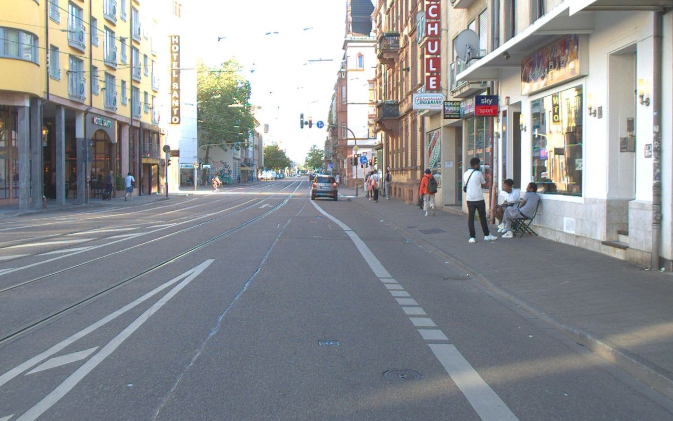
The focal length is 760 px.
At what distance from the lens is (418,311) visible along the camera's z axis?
9.14 meters

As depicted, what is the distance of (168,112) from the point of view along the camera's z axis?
2644 inches

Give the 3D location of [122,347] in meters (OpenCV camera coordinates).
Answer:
(-1.96, 1.19, 6.97)

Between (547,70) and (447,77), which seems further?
(447,77)

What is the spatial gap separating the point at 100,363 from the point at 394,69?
42.0 metres

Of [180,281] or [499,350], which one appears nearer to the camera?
[499,350]

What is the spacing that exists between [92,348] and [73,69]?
37.1 m

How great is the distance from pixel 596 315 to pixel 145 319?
5.01m

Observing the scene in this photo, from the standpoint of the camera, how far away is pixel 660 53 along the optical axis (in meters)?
11.3

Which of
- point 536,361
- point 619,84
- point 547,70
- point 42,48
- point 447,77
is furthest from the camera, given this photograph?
point 42,48

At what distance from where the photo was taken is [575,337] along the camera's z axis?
7.84 metres

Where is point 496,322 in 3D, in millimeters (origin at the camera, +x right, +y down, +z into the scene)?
(1777, 1182, 8513)

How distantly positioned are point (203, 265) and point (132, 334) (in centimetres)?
570

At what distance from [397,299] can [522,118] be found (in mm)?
9928

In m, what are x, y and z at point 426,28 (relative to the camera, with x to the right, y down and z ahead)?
(3.47, -6.67, 29.26)

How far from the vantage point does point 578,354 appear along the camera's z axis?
278 inches

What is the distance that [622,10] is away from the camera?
12.8 metres

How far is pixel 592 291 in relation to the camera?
10.0 m

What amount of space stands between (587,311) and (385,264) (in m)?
5.56

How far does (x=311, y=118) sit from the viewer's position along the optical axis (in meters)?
58.6

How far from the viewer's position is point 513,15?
20547 millimetres

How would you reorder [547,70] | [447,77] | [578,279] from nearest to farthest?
[578,279] → [547,70] → [447,77]

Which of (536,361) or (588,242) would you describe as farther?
(588,242)
